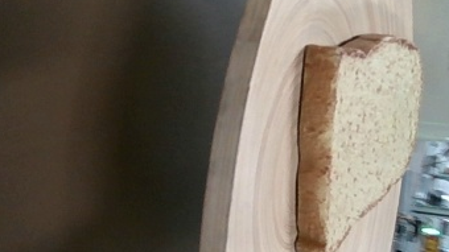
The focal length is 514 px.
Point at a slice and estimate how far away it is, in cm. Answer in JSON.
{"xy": [358, 143], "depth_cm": 25.9}
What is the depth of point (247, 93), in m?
0.140
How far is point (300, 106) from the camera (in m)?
0.231
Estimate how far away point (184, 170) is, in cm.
25.8
